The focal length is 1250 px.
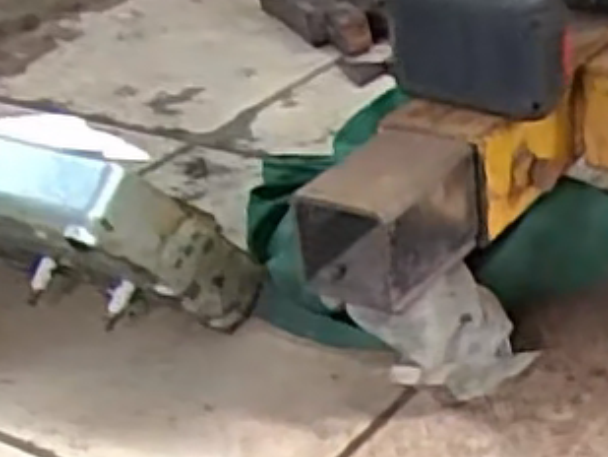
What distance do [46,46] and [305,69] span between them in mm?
329

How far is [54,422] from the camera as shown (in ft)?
2.596

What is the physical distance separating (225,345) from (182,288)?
68 mm

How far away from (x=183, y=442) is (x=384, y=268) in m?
0.183

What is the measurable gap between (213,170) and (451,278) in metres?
0.430

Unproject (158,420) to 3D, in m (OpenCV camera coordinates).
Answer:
(-0.089, 0.118, 0.780)

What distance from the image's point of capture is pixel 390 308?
0.683m

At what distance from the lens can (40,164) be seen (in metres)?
0.779

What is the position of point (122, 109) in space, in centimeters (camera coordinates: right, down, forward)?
(-18.0, -11.9, 126.7)

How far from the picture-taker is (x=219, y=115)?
123.7 cm

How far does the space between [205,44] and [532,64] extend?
71.6 cm

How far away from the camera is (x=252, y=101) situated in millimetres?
1251

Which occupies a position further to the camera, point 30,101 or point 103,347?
point 30,101

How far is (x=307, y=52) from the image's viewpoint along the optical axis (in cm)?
133.7

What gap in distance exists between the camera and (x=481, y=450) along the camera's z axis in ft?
2.383

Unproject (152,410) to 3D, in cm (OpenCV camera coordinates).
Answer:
(-9.3, 11.2, 78.5)

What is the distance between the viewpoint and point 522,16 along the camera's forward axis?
0.683 metres

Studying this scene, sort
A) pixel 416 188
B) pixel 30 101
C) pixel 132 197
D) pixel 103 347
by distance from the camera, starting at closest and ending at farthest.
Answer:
pixel 416 188 < pixel 132 197 < pixel 103 347 < pixel 30 101

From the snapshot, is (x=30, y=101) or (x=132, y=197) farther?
(x=30, y=101)

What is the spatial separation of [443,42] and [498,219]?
0.371ft

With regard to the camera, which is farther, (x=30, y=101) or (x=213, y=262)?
(x=30, y=101)

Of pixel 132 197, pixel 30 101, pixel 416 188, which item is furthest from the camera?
pixel 30 101

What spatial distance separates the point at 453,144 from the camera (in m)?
0.709
